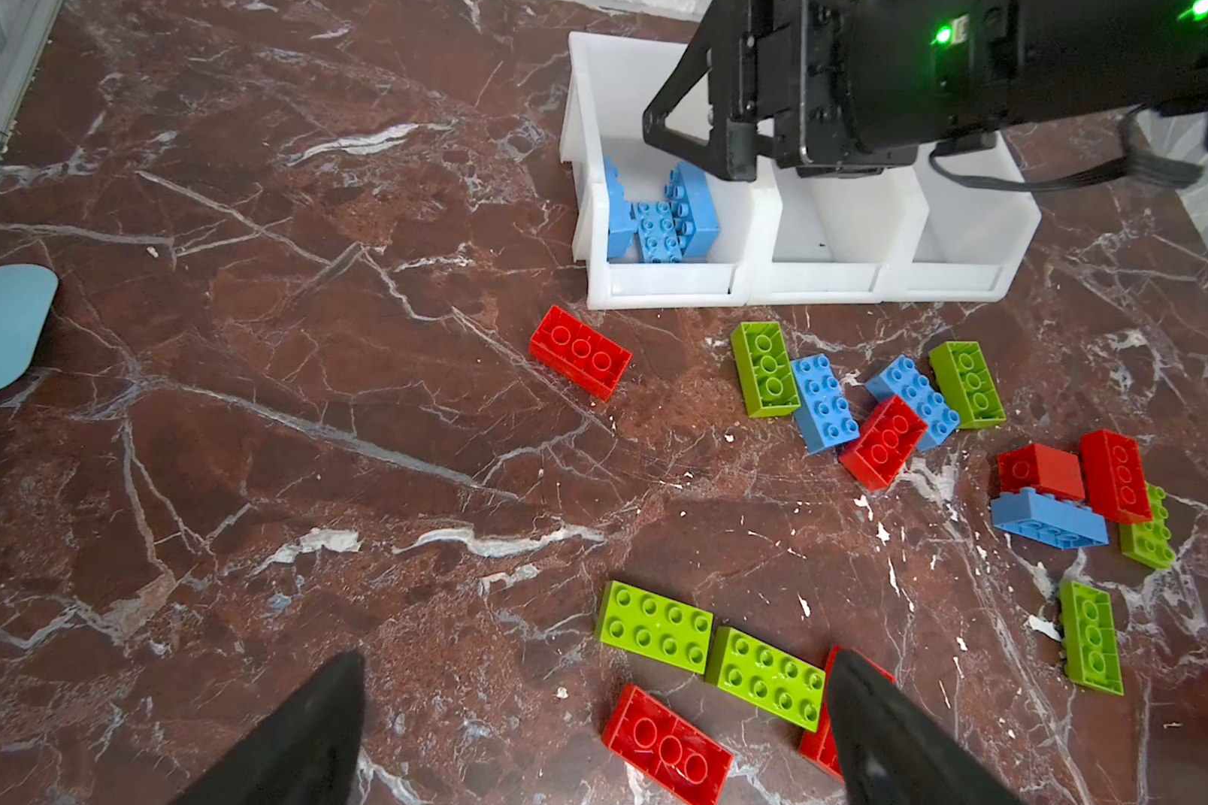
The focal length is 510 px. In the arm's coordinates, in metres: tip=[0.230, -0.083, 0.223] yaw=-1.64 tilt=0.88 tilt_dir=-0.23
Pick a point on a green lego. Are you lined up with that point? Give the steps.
Green lego: at (770, 679)
Going straight down, the gripper lands at: (516, 645)
Offset right in the image ≈ 0.147 m
Offset up in the image ≈ -0.019 m
Image right, in the arm's axes = (cos(yaw), sin(yaw)) = (cos(-1.64), sin(-1.64)) = (-0.069, -0.998)
Image up, in the arm's axes = (-sin(yaw), cos(yaw)) = (0.998, -0.069)
Move = offset right × image right + offset up × image up = 0.147 × (-0.069, -0.998) + (-0.019) × (0.998, -0.069) = (-0.029, -0.145) m
Target = tip + move = (0.230, -0.083) + (-0.029, -0.145) = (0.201, -0.228) m
Length of the move = √((-0.029)² + (-0.145)²) = 0.148 m
Lined up (within 0.02 m)? 0.148 ≥ 0.02, so no
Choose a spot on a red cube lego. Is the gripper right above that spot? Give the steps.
Red cube lego: at (650, 736)
Going straight down, the gripper lands at: (516, 645)
Offset right in the image ≈ 0.071 m
Offset up in the image ≈ -0.041 m
Image right, in the arm's axes = (cos(yaw), sin(yaw)) = (cos(-1.64), sin(-1.64)) = (-0.069, -0.998)
Image up, in the arm's axes = (-sin(yaw), cos(yaw)) = (0.998, -0.069)
Move = offset right × image right + offset up × image up = 0.071 × (-0.069, -0.998) + (-0.041) × (0.998, -0.069) = (-0.046, -0.068) m
Target = tip + move = (0.230, -0.083) + (-0.046, -0.068) = (0.184, -0.151) m
Length of the move = √((-0.046)² + (-0.068)²) = 0.082 m
Lined up (within 0.02 m)? 0.082 ≥ 0.02, so no
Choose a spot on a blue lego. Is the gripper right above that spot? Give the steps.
Blue lego: at (1036, 516)
Going straight down, the gripper lands at: (516, 645)
Offset right in the image ≈ 0.360 m
Offset up in the image ≈ 0.072 m
Image right, in the arm's axes = (cos(yaw), sin(yaw)) = (cos(-1.64), sin(-1.64)) = (-0.069, -0.998)
Image up, in the arm's axes = (-sin(yaw), cos(yaw)) = (0.998, -0.069)
Move = offset right × image right + offset up × image up = 0.360 × (-0.069, -0.998) + 0.072 × (0.998, -0.069) = (0.047, -0.364) m
Target = tip + move = (0.230, -0.083) + (0.047, -0.364) = (0.277, -0.447) m
Length of the move = √(0.047² + (-0.364)²) = 0.367 m
Lined up (within 0.02 m)? 0.367 ≥ 0.02, so no
